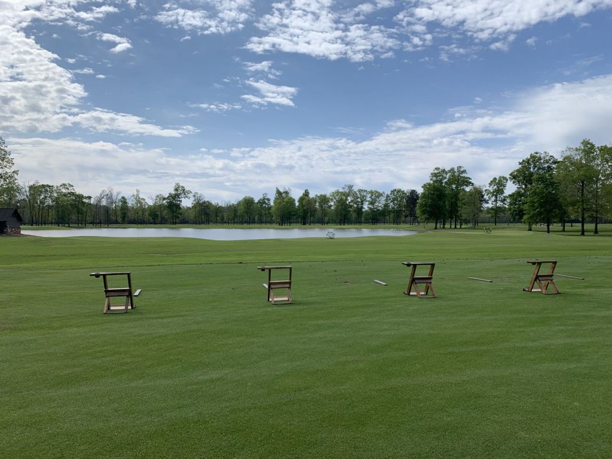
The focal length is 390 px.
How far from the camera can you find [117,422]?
489 cm

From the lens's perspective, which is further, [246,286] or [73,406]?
[246,286]

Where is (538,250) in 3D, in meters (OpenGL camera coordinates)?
(19.68, -1.75, -33.06)

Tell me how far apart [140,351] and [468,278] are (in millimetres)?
13680

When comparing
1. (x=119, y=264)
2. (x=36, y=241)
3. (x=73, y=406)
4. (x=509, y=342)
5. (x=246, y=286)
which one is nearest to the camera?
(x=73, y=406)

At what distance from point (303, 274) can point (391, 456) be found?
45.7 ft

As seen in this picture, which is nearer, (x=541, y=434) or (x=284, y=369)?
(x=541, y=434)

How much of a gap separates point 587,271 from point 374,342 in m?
16.5

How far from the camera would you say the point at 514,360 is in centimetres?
697

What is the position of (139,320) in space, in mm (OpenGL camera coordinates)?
(-4263, -2319, -9992)

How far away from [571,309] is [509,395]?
278 inches

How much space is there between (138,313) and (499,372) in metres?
8.89

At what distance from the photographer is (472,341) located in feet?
26.5

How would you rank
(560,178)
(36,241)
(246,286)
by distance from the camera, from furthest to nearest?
(560,178)
(36,241)
(246,286)

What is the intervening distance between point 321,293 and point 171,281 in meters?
6.75

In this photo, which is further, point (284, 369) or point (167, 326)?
point (167, 326)

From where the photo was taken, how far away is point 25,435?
459cm

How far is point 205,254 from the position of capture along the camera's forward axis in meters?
30.8

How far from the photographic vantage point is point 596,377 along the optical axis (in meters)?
6.21

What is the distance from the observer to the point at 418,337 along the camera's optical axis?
8.31 metres

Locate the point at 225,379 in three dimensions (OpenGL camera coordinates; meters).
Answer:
(-1.28, -2.37, -6.19)

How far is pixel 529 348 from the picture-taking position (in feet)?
25.0

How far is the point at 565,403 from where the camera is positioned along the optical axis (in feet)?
17.6
